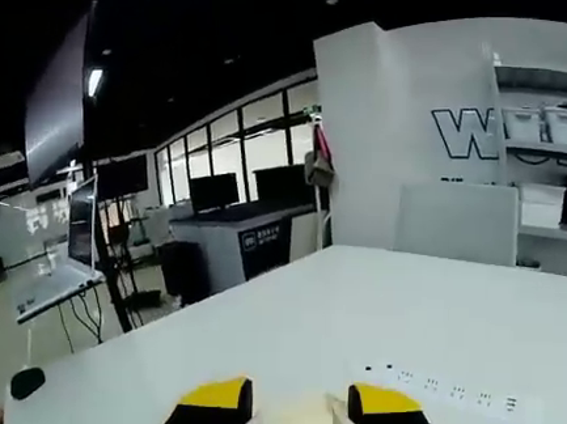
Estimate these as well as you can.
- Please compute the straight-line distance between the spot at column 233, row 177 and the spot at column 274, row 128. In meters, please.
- approx 1.363 m
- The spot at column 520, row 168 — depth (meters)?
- Approximately 1.643 m.
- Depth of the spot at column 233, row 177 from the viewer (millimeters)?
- Approximately 3036 mm.
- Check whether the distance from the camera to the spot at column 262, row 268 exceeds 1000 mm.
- yes
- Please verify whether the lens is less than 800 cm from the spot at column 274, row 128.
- yes
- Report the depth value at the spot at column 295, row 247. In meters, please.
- About 2.510 m.
